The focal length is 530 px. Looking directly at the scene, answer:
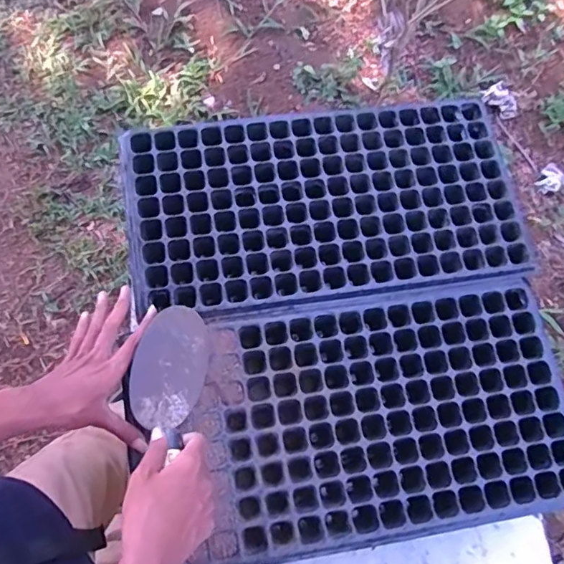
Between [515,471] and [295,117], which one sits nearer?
[515,471]

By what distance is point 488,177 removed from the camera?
76.2cm

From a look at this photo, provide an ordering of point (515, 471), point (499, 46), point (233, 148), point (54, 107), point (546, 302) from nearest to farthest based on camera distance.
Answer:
point (515, 471) → point (233, 148) → point (546, 302) → point (54, 107) → point (499, 46)

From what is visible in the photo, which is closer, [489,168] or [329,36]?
[489,168]

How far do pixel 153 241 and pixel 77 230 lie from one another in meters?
0.952

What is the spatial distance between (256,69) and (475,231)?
1124mm

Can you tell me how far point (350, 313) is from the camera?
680 mm

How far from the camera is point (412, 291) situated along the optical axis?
2.274 ft

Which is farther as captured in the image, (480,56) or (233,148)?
(480,56)

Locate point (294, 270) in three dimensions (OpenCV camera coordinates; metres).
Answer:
(0.015, -0.015, 0.684)

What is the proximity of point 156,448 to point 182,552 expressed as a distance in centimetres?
10.3

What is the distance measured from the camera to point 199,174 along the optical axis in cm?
70.4

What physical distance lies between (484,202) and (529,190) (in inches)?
41.85

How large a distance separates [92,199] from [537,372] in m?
1.268

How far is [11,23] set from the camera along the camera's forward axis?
1697 mm

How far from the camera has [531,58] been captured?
5.903ft

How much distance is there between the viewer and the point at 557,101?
1.755 metres

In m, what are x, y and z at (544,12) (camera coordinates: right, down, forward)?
(0.876, -0.904, 1.840)

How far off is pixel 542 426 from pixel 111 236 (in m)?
1.192

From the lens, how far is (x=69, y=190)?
1.540 metres

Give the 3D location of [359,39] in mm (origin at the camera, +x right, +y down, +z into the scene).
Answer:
(262, -827, 1833)

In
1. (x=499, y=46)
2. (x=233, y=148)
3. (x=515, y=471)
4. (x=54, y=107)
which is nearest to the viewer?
(x=515, y=471)

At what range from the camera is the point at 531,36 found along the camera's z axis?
1807 millimetres
